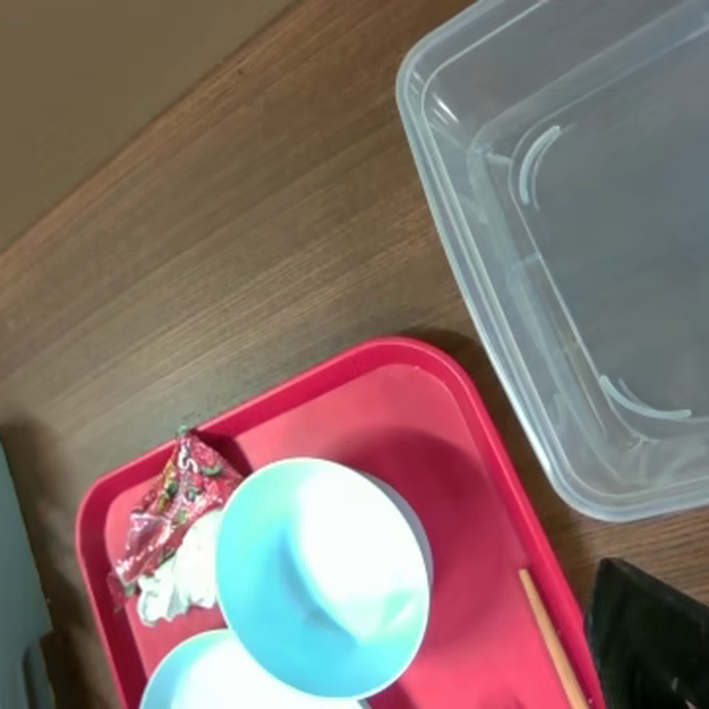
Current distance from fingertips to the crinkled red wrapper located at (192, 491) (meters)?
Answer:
0.312 m.
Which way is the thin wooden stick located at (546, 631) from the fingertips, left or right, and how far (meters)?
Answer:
Right: 0.126 m.
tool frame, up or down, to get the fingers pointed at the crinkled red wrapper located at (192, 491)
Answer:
Down.
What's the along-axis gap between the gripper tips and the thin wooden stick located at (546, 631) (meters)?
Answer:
0.149 m.
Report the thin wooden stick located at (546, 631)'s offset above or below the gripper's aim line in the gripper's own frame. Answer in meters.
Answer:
Down: 0.175 m.
